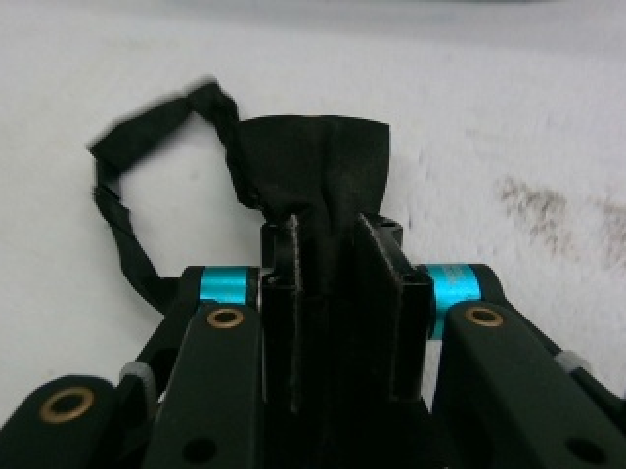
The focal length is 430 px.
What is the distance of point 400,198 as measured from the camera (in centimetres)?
13.9

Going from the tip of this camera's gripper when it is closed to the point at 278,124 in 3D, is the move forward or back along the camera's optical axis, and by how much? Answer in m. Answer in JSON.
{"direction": "forward", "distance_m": 0.024}

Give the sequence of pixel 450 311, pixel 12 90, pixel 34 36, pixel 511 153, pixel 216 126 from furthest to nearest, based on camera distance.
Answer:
1. pixel 34 36
2. pixel 12 90
3. pixel 216 126
4. pixel 511 153
5. pixel 450 311

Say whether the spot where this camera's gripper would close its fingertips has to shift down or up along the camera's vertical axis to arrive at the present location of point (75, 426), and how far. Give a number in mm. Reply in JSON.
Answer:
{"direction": "down", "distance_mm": 16}

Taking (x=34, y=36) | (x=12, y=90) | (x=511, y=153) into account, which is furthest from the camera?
(x=34, y=36)

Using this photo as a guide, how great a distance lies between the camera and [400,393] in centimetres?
7.9

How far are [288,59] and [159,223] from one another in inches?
3.84

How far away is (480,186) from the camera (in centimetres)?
14.0

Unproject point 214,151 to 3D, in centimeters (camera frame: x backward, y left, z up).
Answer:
(-16.5, 3.9, 3.3)

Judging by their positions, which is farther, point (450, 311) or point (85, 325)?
point (85, 325)

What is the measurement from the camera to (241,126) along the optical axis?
140 millimetres

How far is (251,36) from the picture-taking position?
0.207m

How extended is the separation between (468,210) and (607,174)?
0.044m

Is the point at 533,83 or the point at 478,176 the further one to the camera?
the point at 533,83

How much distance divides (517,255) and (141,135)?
0.468 feet

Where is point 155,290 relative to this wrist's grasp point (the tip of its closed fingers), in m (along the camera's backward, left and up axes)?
(-0.003, 0.045, -0.009)

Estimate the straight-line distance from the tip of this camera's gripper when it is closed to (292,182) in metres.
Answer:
0.024

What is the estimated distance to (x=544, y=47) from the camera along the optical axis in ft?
0.571

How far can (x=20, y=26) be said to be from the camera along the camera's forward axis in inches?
9.77

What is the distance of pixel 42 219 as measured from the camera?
0.511ft

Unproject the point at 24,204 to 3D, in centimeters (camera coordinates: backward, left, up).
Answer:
(-16.2, 11.6, 1.2)

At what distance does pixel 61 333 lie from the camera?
12.8cm

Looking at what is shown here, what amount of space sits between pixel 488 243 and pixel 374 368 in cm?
6.3

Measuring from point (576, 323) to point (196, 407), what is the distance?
0.103 m

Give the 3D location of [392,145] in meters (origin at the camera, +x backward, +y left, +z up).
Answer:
(-0.155, -0.028, 0.032)

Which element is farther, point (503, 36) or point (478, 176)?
point (503, 36)

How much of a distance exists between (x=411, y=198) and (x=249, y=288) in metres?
0.077
